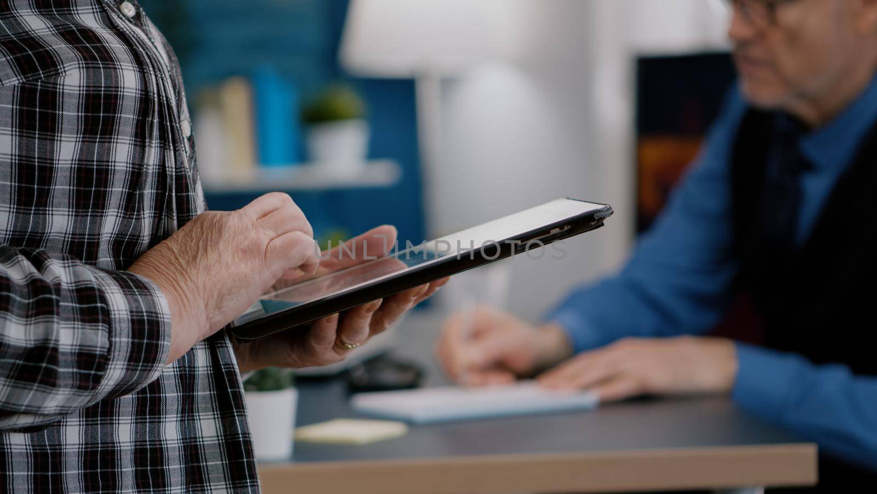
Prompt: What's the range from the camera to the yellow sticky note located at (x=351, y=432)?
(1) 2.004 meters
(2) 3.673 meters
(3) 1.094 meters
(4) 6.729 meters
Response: (3) 1.094 meters

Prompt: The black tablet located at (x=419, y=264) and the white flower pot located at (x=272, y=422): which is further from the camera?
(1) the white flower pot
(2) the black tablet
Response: (1) the white flower pot

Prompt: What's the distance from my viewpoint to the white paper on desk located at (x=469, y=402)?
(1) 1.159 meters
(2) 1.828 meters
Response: (1) 1.159 meters

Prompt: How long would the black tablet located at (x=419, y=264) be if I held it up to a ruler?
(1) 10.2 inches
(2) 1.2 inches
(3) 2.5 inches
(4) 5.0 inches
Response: (1) 10.2 inches

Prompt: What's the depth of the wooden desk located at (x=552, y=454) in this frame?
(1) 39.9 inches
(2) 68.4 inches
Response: (1) 39.9 inches

